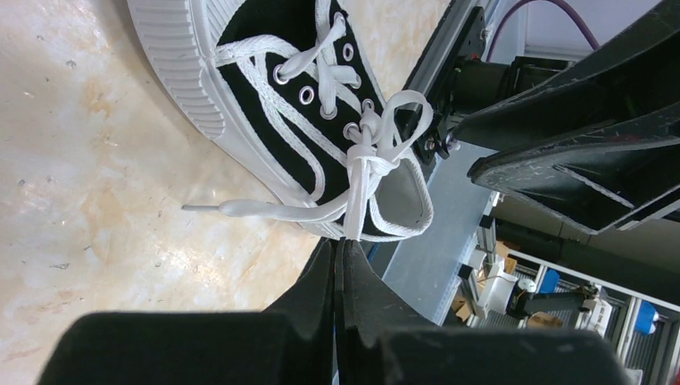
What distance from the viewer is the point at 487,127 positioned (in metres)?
0.195

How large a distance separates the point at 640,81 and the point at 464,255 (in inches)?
26.89

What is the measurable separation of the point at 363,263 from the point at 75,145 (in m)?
0.126

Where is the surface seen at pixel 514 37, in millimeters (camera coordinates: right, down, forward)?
(302, -269, 666)

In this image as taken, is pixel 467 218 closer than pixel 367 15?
No

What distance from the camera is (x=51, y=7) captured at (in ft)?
0.448

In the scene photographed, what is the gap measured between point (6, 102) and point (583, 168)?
0.770ft

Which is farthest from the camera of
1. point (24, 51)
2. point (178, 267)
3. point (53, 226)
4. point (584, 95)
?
point (178, 267)

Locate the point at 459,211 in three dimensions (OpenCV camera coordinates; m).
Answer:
(0.211, 0.034, 0.683)

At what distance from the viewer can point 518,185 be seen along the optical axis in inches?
7.24

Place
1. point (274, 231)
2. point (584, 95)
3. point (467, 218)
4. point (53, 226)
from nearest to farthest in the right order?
point (53, 226) < point (584, 95) < point (274, 231) < point (467, 218)

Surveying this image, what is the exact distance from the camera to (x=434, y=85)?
1.389ft

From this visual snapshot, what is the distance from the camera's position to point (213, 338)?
3.2 centimetres

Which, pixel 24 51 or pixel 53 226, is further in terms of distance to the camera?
pixel 53 226

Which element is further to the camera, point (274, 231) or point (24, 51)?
point (274, 231)

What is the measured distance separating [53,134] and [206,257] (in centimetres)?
10.8

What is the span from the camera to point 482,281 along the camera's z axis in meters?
0.987

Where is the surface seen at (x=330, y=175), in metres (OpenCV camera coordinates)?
(-0.005, -0.009, 0.217)

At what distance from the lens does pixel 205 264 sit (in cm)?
23.2

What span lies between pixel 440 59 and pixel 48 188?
0.382m

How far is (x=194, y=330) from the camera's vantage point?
0.033m

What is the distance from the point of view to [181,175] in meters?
0.200

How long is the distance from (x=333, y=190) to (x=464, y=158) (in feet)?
1.463
